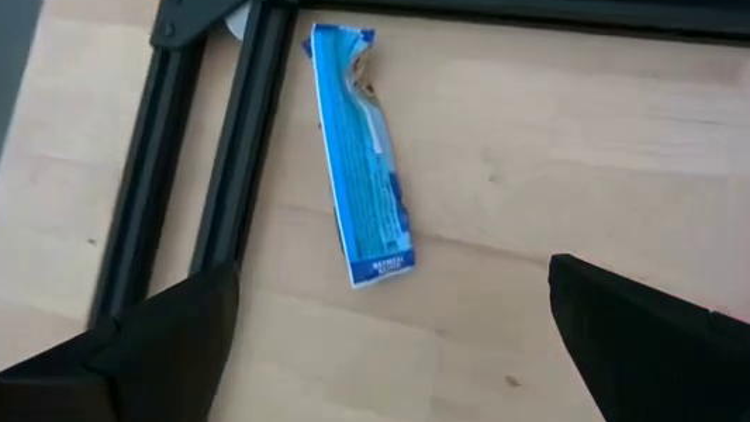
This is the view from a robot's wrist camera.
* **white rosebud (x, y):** Not in the image
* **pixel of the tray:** Not visible
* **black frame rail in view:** Yes
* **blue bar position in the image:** <362, 151>
